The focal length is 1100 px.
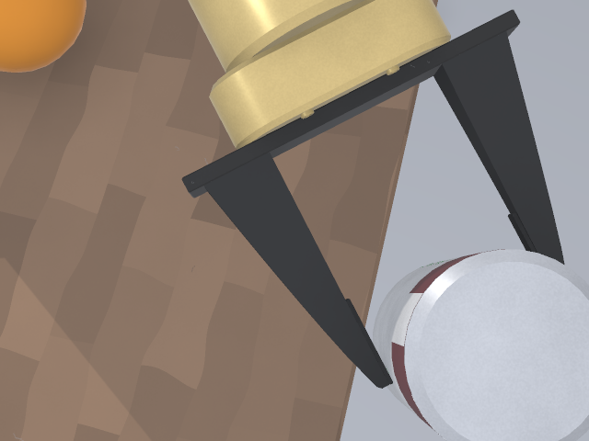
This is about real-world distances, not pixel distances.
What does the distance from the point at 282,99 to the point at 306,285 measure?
0.218 feet

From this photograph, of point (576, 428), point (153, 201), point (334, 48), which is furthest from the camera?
point (153, 201)

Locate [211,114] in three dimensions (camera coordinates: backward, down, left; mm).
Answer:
(-543, -53, 41)

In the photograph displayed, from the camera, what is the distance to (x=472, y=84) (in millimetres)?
394

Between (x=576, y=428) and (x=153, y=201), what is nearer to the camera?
(x=576, y=428)

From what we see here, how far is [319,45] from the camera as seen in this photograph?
0.382 metres

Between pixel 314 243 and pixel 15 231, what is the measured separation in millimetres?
186

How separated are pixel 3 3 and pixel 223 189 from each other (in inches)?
6.87

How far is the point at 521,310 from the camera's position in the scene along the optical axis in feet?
1.105

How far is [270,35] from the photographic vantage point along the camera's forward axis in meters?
0.374

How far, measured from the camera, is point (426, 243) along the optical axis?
132.6 centimetres

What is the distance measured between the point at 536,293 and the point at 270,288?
0.191 meters

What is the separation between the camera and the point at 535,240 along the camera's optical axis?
395 millimetres

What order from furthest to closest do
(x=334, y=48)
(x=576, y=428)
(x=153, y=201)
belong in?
1. (x=153, y=201)
2. (x=334, y=48)
3. (x=576, y=428)

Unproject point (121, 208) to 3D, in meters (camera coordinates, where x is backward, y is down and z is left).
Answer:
(-0.522, -0.006, 0.082)

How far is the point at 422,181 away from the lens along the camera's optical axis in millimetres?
1359

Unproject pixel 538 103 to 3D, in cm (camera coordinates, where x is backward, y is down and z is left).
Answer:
(-140.8, -15.0, -31.3)

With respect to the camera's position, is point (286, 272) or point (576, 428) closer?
point (576, 428)

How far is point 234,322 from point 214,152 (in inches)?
3.43

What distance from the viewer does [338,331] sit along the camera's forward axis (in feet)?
1.285

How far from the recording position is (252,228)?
0.390m

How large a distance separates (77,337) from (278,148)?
0.160 meters
